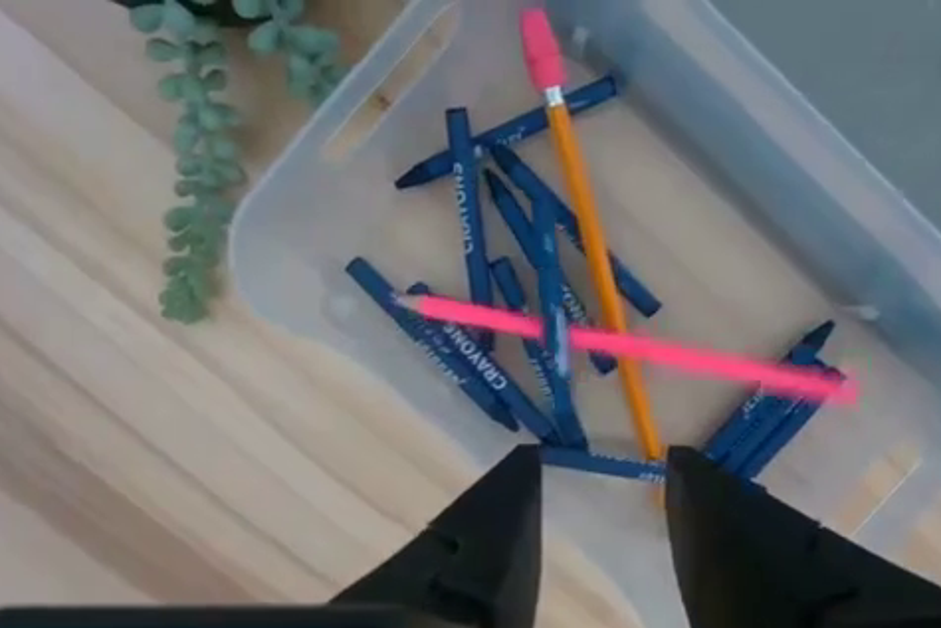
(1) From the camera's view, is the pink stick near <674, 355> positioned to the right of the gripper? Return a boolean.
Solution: true
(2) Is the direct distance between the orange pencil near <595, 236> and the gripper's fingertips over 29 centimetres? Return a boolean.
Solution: false
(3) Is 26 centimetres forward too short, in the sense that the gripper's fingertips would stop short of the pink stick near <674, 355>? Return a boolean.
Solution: false
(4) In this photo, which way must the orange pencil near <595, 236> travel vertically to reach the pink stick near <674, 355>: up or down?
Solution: down
